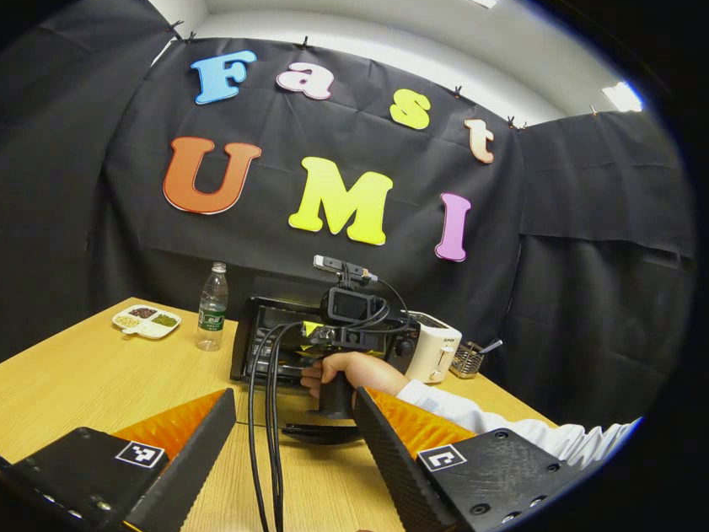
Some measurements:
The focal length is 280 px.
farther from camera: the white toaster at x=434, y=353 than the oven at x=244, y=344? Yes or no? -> Yes
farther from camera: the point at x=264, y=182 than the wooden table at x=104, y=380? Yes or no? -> Yes
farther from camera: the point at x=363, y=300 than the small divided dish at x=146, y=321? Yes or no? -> No
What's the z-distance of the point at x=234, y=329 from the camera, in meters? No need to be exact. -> Around 0.67 m
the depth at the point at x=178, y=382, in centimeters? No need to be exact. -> Around 34 cm
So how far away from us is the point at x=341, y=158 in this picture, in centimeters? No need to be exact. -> Around 89 cm
